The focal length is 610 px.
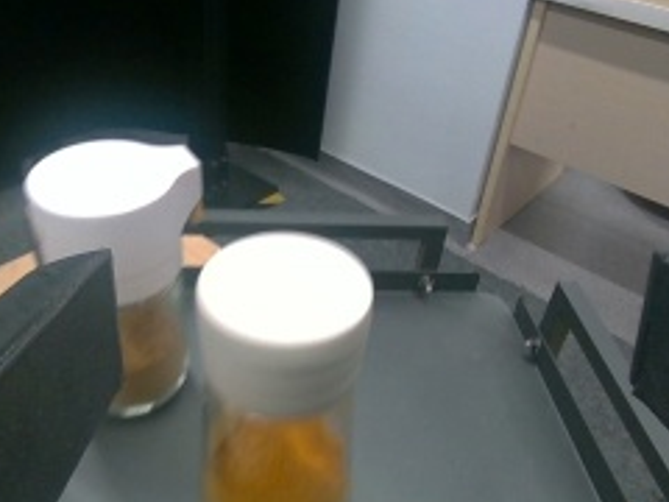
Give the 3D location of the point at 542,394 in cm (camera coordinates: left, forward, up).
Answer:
(-11.5, 34.0, -8.0)

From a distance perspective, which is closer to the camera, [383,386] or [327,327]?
[327,327]

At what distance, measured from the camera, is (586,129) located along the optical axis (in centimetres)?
140.0

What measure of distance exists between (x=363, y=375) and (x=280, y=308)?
168 mm

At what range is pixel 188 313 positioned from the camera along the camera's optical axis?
0.363 meters

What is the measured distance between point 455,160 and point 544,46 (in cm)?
40.5

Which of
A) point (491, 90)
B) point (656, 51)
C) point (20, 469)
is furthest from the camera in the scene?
point (491, 90)

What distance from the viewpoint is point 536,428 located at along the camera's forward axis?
32.2 centimetres

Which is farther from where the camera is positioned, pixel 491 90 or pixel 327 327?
pixel 491 90

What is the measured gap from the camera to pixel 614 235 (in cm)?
193.6

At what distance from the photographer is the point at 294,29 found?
161.3cm

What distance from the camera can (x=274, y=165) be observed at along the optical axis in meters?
2.029

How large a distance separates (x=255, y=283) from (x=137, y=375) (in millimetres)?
127

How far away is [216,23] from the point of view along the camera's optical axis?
1481 mm

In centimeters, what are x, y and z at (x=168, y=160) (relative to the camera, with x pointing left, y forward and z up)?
(6.8, 24.7, 3.7)

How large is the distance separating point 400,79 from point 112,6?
763 millimetres

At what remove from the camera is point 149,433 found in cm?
29.5
